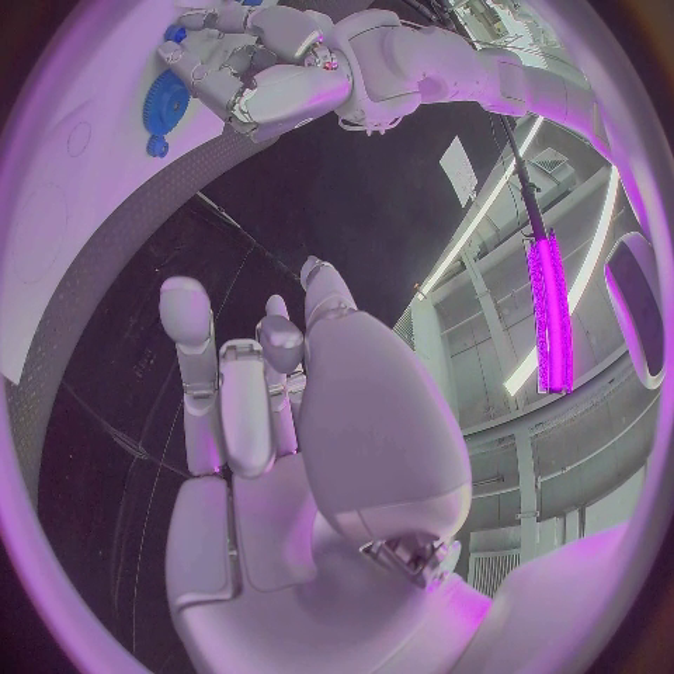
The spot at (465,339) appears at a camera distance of 2.762 m.
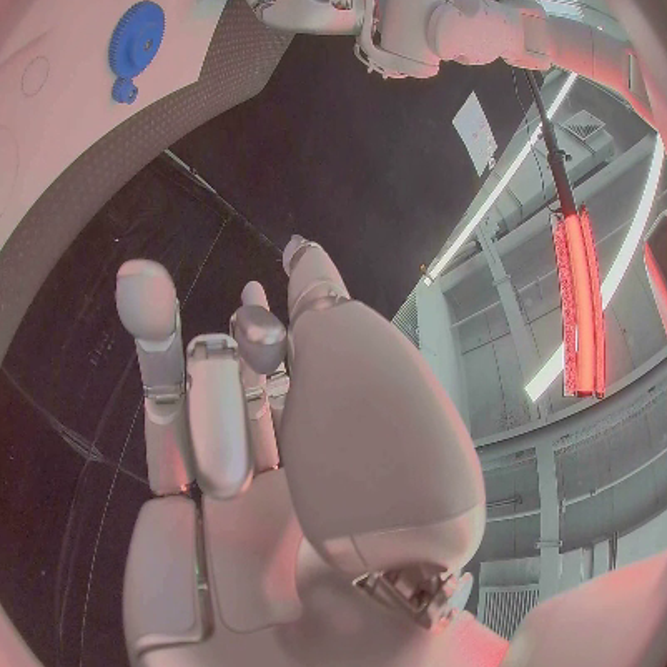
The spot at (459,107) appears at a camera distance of 0.749 m.
